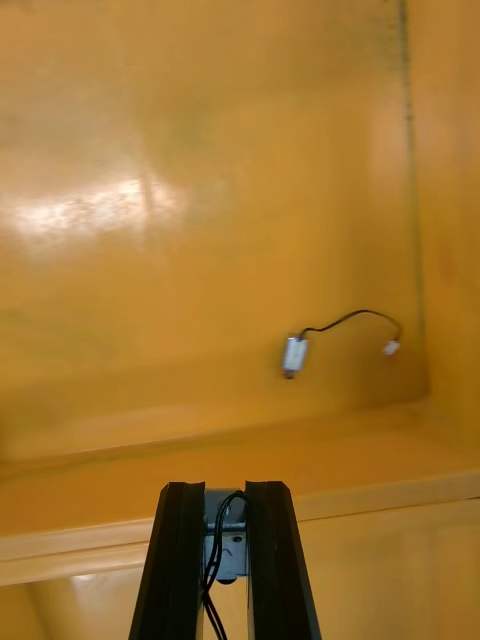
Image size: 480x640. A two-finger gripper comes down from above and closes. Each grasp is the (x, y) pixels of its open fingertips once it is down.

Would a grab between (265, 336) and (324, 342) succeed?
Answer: Yes

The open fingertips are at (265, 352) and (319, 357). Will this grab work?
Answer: Yes

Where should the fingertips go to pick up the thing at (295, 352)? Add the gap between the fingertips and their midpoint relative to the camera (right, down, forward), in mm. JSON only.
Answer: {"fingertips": [[265, 352], [316, 362]], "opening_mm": 33, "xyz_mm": [38, 30, 246]}

